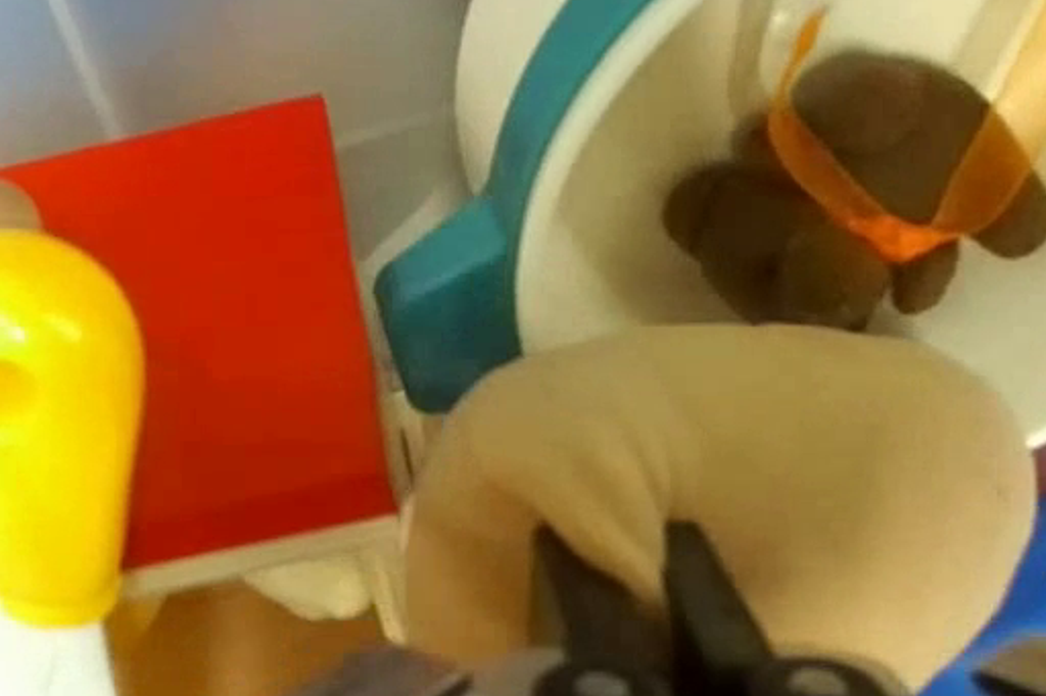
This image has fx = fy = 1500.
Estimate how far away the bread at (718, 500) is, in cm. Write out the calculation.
Physical size ≈ 7.2 cm
Endpoints: (417, 482), (1033, 519)
Size in pixels = √((1033 − 417)² + (519 − 482)²) = 617 px
Distance from the camera = focal length × physical size / size in pixels = 1500 × 7.2 / 617 = 17.5 cm
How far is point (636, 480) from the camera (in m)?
0.165
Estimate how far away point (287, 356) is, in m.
0.205
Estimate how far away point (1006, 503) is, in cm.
17.5
